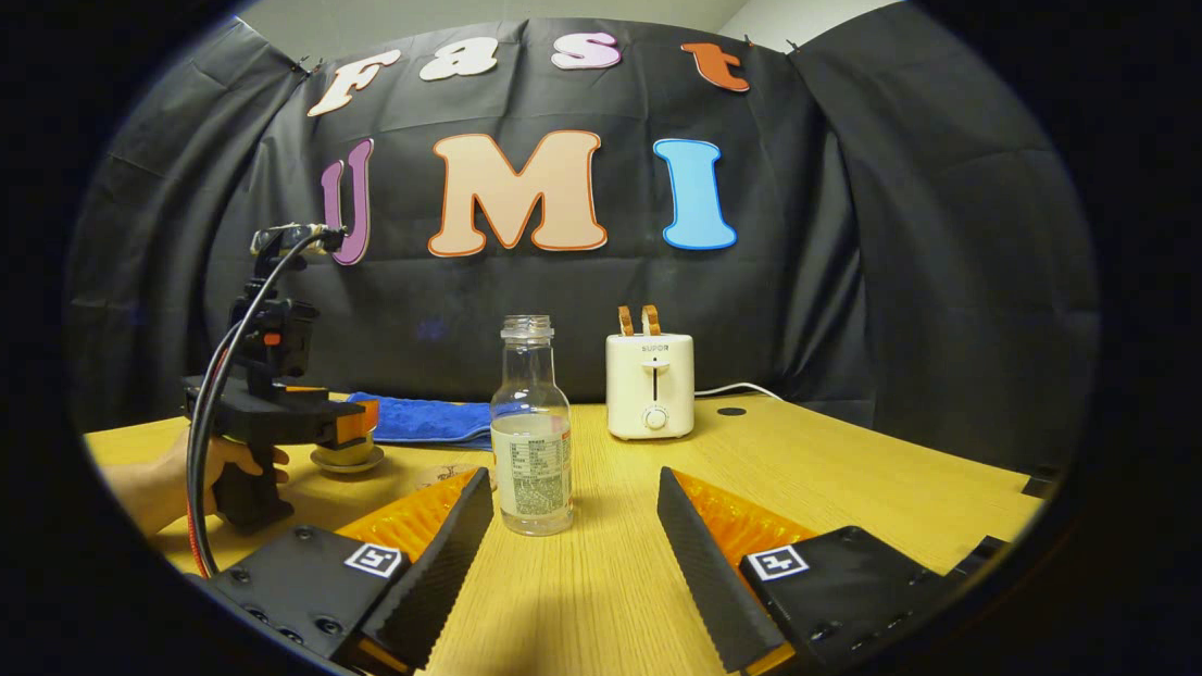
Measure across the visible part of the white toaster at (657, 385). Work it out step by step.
Real span ≈ 12.8 cm
Edge pixels: (607, 387), (694, 385)
Apparent span = √((694 - 607)² + (387 - 385)²) = 87 px
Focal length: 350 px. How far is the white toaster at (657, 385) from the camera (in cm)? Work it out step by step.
Distance from the camera = focal length · real span / apparent span = 350 · 12.8 / 87 = 51.5 cm
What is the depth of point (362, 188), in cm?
64.4
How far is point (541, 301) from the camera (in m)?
0.716
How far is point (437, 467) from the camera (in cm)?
36.9
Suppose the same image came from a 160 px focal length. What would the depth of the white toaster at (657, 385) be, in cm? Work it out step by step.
Distance from the camera = focal length · real span / apparent span = 160 · 12.8 / 87 = 23.5 cm
